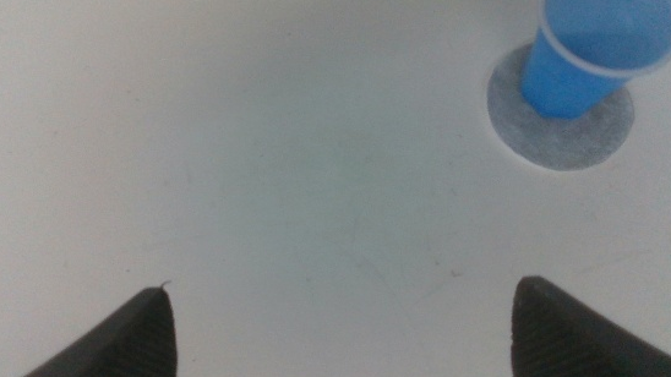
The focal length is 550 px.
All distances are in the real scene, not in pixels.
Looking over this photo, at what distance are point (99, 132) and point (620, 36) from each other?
315 mm

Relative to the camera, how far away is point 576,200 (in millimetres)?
329

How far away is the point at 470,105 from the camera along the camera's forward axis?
35.4 cm

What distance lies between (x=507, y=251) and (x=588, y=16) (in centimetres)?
13.6

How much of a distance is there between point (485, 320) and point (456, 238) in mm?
48

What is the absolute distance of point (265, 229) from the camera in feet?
1.093

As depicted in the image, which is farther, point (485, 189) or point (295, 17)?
point (295, 17)

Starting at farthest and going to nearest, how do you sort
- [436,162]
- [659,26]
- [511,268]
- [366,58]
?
[366,58], [436,162], [511,268], [659,26]

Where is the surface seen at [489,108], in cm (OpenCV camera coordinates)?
(9.7, -5.1, 35.0)

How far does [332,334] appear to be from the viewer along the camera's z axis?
311mm

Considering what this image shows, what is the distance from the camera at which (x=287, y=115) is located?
0.358 metres

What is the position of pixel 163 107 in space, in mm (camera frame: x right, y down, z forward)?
(-113, -54, 364)

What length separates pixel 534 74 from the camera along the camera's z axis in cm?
31.9

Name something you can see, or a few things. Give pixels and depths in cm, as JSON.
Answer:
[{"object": "cup", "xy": [596, 36], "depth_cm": 30.4}, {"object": "mat", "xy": [561, 126], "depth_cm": 34.2}]

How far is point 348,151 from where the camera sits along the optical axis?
1.140ft

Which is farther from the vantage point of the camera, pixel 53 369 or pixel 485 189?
pixel 485 189

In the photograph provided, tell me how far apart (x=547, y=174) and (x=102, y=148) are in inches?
10.98

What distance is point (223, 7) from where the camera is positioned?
387 mm
